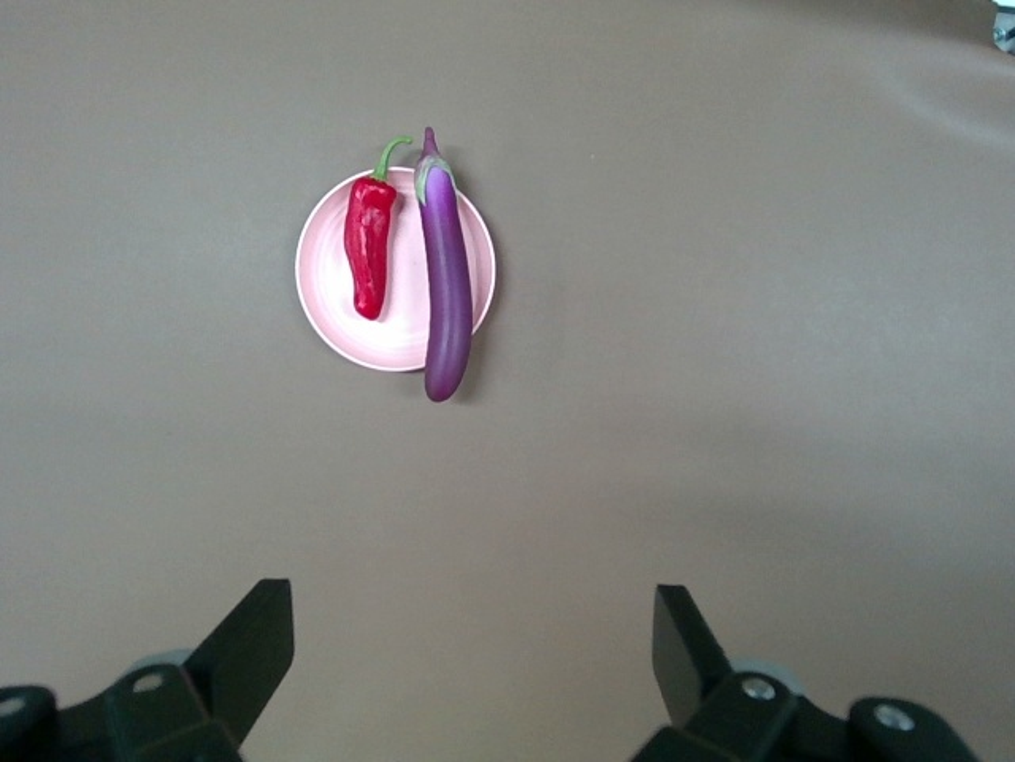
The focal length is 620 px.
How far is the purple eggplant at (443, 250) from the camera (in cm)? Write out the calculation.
Actual size ≈ 22.3 cm
Edges: (438, 151), (451, 395)
Apparent size = √((451 - 438)² + (395 - 151)²) = 244 px
Distance from the camera = focal length · actual size / apparent size = 620 · 22.3 / 244 = 56.7 cm
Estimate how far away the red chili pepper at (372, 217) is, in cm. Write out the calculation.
Actual size ≈ 15.3 cm
Edges: (356, 309), (384, 149)
Apparent size = √((384 - 356)² + (309 - 149)²) = 162 px
Distance from the camera = focal length · actual size / apparent size = 620 · 15.3 / 162 = 58.6 cm
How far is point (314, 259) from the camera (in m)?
0.615
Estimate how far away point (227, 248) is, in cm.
63.0
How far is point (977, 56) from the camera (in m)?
0.592
